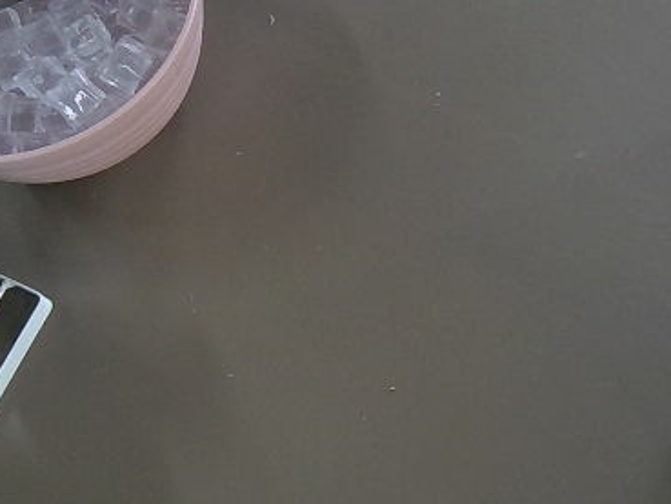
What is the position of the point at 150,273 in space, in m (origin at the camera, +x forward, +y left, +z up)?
(0.500, 0.109, -0.013)

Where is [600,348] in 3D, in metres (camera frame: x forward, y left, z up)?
(0.456, -0.144, -0.052)

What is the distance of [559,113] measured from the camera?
50.7cm

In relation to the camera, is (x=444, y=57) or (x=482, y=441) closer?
(x=482, y=441)

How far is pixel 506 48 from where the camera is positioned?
0.527m

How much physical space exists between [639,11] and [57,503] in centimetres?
44.9

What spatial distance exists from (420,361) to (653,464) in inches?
5.15

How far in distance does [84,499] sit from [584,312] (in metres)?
0.290

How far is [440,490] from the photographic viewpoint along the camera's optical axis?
439 mm

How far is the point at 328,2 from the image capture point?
55.3 cm

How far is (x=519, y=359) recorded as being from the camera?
458mm

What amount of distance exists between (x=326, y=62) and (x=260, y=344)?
0.612 ft

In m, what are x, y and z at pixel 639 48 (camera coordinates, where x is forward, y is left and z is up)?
(0.517, -0.187, 0.126)

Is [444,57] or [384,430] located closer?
[384,430]

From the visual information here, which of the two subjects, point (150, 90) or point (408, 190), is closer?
point (150, 90)

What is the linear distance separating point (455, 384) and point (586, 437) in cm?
7.3

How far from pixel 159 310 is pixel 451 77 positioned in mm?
227

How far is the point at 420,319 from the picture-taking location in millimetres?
473

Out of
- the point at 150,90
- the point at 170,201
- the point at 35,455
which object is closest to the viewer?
the point at 150,90

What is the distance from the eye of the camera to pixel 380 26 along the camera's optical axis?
0.543 m

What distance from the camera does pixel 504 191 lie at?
0.494 meters

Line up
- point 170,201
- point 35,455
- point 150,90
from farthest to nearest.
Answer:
point 170,201, point 35,455, point 150,90

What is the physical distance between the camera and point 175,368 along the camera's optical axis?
1.570ft
